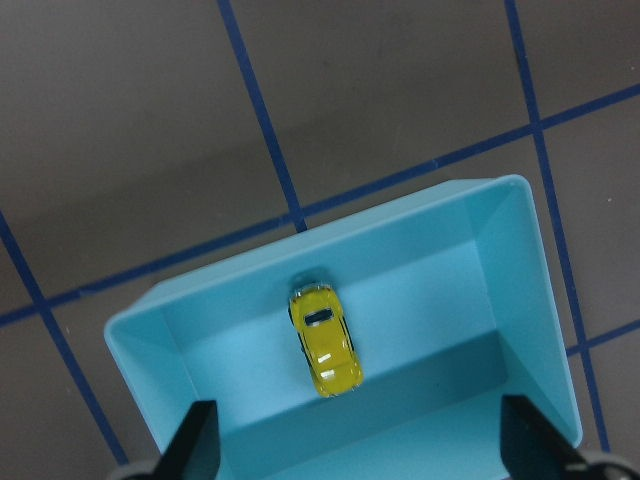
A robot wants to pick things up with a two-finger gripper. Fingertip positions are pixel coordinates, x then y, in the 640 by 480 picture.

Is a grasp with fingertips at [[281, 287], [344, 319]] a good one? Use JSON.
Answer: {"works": false, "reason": "finger_hits_object"}

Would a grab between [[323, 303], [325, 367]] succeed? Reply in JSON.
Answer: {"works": false, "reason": "too_narrow"}

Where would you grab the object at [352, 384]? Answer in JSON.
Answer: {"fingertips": [[292, 347], [356, 324]]}

